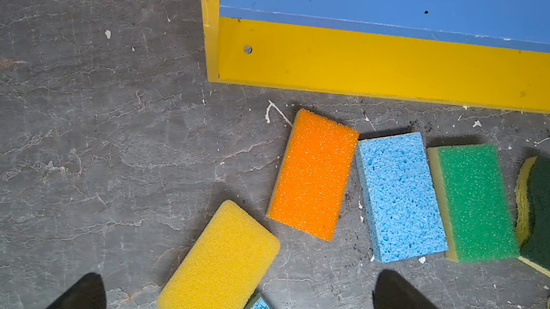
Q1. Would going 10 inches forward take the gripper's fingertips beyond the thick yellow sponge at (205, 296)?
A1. Yes

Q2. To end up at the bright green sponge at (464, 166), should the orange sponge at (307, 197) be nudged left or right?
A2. Right

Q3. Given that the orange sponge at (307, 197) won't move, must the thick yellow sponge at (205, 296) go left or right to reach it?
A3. Right

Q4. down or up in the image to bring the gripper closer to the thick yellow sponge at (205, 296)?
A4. Down

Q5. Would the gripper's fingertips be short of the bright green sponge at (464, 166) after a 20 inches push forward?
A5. No

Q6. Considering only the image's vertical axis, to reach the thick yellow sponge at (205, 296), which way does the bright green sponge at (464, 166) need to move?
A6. Down

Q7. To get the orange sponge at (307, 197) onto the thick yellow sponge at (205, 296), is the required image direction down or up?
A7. Down

